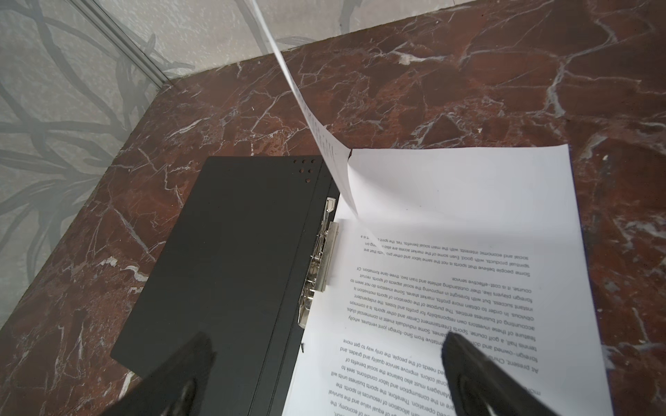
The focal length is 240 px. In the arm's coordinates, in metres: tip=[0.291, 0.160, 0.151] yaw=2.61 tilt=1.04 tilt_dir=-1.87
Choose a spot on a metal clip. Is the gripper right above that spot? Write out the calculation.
Metal clip: at (320, 259)
Where the gripper would land: (380, 349)
Gap right in the image ≈ -0.054 m
Gap up in the image ≈ 0.082 m
Image right, in the arm's axes = (cos(yaw), sin(yaw)) = (cos(2.61), sin(2.61)) = (-0.862, 0.507)
Image up, in the arm's axes = (-sin(yaw), cos(yaw)) = (-0.507, -0.862)
Move = gap right × image right + gap up × image up = -0.054 × (-0.862, 0.507) + 0.082 × (-0.507, -0.862) = (0.005, -0.098) m
Goal = tip + move = (0.291, 0.160) + (0.005, -0.098) = (0.296, 0.062) m
Distance to move = √(0.005² + (-0.098)²) = 0.098 m
Lined up (within 0.02 m)? 0.098 ≥ 0.02, so no
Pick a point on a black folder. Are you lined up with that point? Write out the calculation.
Black folder: at (223, 288)
Where the gripper would land: (380, 349)
Gap right in the image ≈ -0.187 m
Gap up in the image ≈ 0.067 m
Image right, in the arm's axes = (cos(yaw), sin(yaw)) = (cos(2.61), sin(2.61)) = (-0.862, 0.507)
Image up, in the arm's axes = (-sin(yaw), cos(yaw)) = (-0.507, -0.862)
Move = gap right × image right + gap up × image up = -0.187 × (-0.862, 0.507) + 0.067 × (-0.507, -0.862) = (0.127, -0.153) m
Goal = tip + move = (0.291, 0.160) + (0.127, -0.153) = (0.418, 0.007) m
Distance to move = √(0.127² + (-0.153)²) = 0.199 m
Lined up (within 0.02 m)? 0.199 ≥ 0.02, so no
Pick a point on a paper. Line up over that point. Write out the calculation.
Paper: at (479, 270)
Where the gripper would land: (380, 349)
Gap right in the image ≈ 0.093 m
Gap up in the image ≈ 0.055 m
Image right, in the arm's axes = (cos(yaw), sin(yaw)) = (cos(2.61), sin(2.61)) = (-0.862, 0.507)
Image up, in the arm's axes = (-sin(yaw), cos(yaw)) = (-0.507, -0.862)
Move = gap right × image right + gap up × image up = 0.093 × (-0.862, 0.507) + 0.055 × (-0.507, -0.862) = (-0.108, 0.000) m
Goal = tip + move = (0.291, 0.160) + (-0.108, 0.000) = (0.183, 0.160) m
Distance to move = √((-0.108)² + 0.000²) = 0.108 m
Already lined up (within 0.02 m)? 0.108 ≥ 0.02, so no
